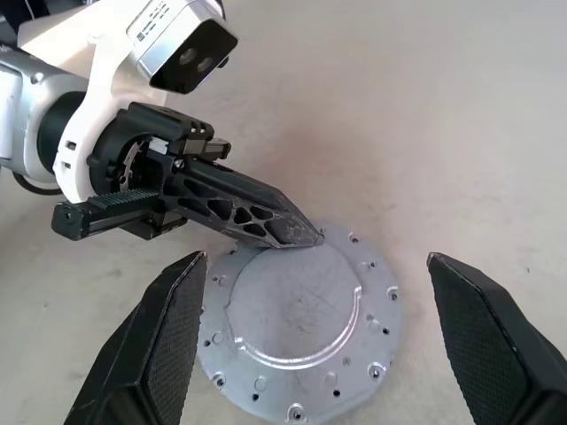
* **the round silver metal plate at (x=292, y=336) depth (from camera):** 16 cm
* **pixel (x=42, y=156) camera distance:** 16 cm
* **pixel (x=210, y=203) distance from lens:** 16 cm
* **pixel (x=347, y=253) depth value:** 18 cm
